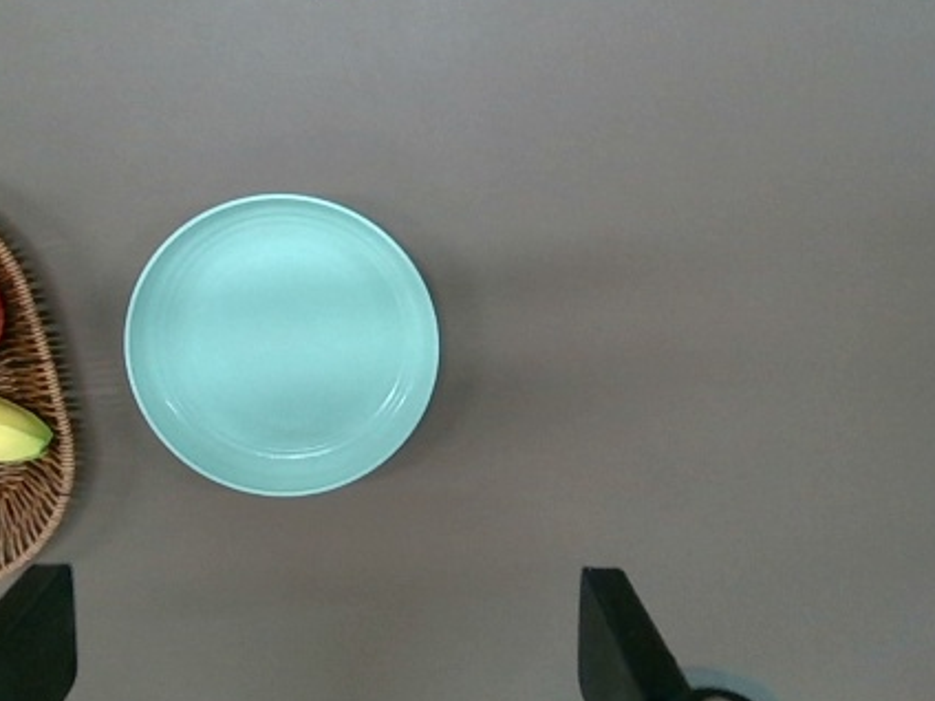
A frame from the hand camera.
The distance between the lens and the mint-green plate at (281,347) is 0.562 m.
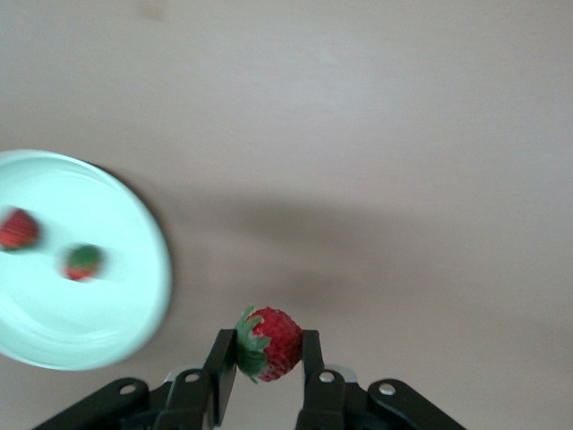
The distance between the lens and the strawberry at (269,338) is 0.147 m.
